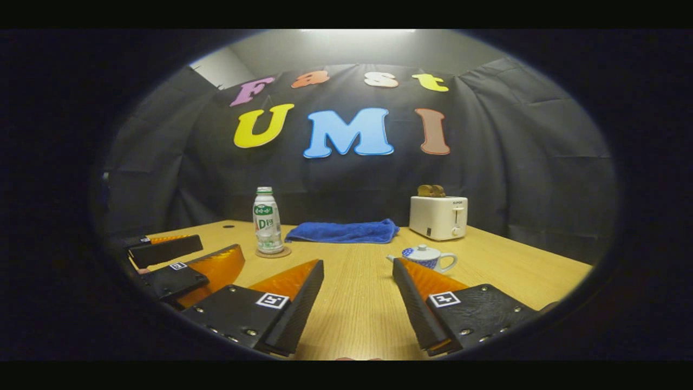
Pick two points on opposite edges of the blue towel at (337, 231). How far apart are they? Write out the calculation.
Real size: about 34.7 cm
Edges: (291, 231), (398, 231)
Size in pixels = 398 - 291 = 107 px
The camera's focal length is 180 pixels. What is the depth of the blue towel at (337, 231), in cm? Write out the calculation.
Distance = focal length * real size / size in pixels = 180 * 34.7 / 107 = 58.4 cm
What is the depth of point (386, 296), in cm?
22.4
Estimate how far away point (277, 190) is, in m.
0.712
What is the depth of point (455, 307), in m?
0.060
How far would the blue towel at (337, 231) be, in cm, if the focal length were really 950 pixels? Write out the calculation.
Distance = focal length * real size / size in pixels = 950 * 34.7 / 107 = 308.1 cm
